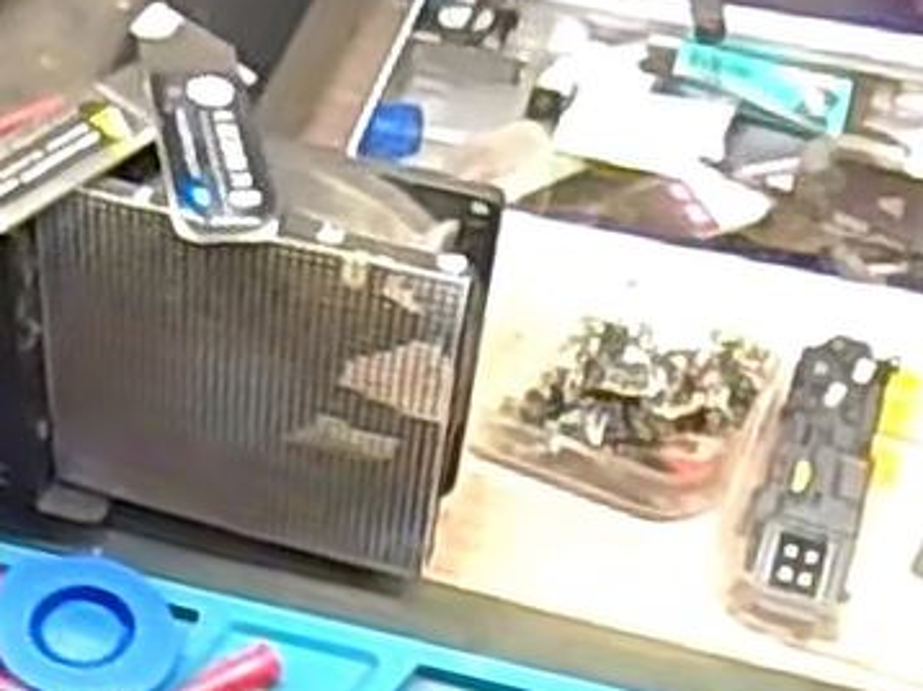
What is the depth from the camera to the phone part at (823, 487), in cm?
37.4
